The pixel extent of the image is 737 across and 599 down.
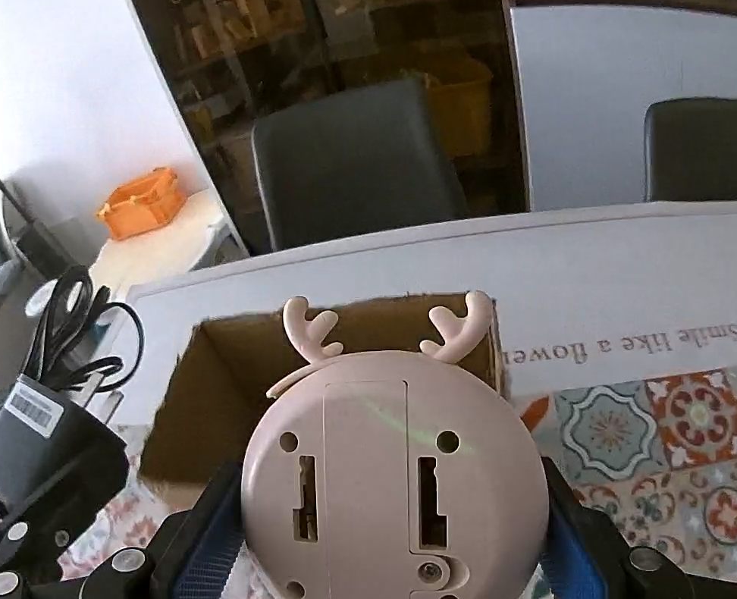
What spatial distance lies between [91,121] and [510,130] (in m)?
1.479

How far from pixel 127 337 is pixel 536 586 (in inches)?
25.25

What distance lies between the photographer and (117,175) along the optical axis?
5.331ft

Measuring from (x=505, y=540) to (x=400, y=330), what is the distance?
0.258 metres

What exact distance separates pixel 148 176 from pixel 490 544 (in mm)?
1789

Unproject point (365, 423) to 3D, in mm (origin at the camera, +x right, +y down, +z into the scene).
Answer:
(-1, 24, 89)

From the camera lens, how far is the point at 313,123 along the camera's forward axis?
0.892 m

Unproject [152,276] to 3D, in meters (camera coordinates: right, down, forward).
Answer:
(-0.641, -0.080, 1.289)

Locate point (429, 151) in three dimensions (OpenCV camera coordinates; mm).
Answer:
(118, -295, 890)

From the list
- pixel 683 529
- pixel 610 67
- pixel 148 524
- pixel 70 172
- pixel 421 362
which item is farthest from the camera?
pixel 70 172

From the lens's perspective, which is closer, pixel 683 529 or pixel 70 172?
pixel 683 529

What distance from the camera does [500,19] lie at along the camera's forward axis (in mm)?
931

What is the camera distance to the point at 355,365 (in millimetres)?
95

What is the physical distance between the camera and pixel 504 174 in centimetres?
123.7

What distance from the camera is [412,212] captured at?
938 millimetres

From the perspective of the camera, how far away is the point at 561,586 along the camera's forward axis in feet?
0.255

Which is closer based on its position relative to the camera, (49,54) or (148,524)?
(148,524)

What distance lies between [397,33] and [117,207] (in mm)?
1093

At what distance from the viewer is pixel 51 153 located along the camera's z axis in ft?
5.095

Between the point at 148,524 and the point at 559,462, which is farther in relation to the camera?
the point at 148,524

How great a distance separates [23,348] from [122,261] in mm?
836

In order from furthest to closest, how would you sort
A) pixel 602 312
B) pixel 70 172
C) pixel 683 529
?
pixel 70 172 > pixel 602 312 > pixel 683 529

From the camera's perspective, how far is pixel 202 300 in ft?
2.186
